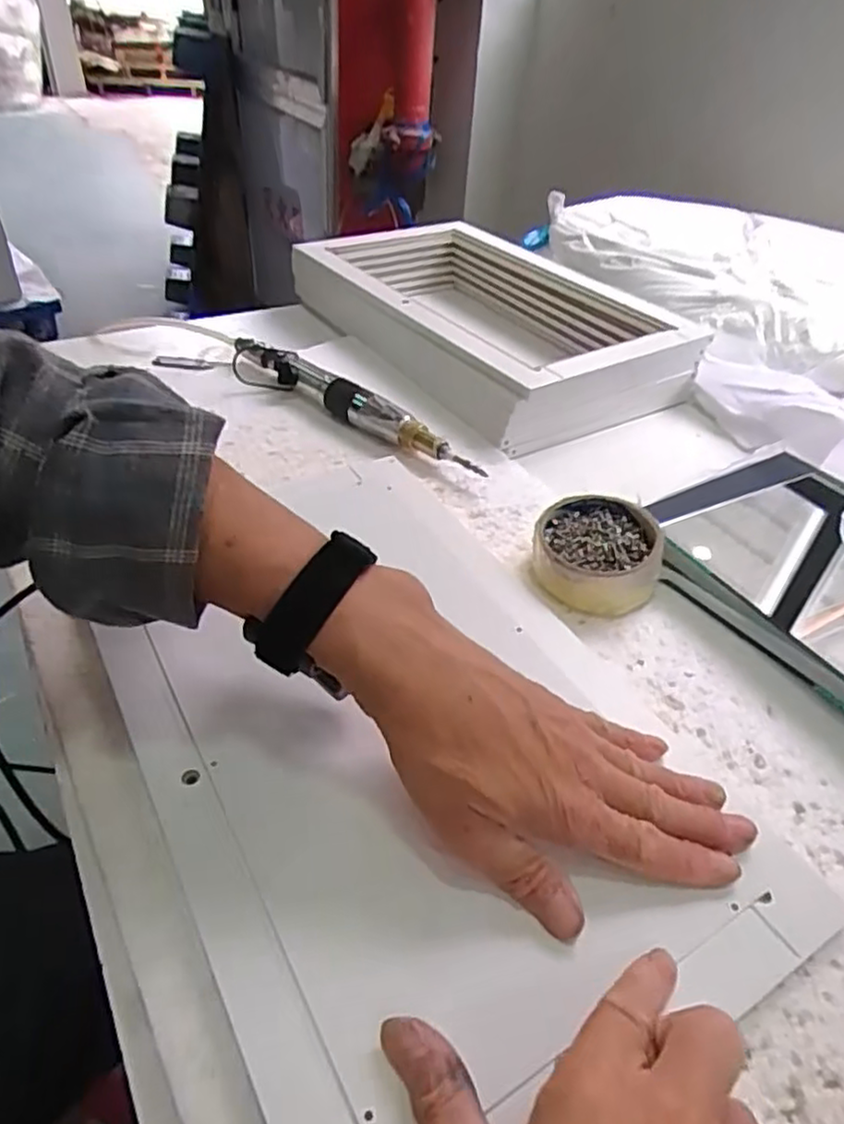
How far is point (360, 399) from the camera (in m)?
0.615
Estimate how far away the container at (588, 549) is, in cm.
48.8
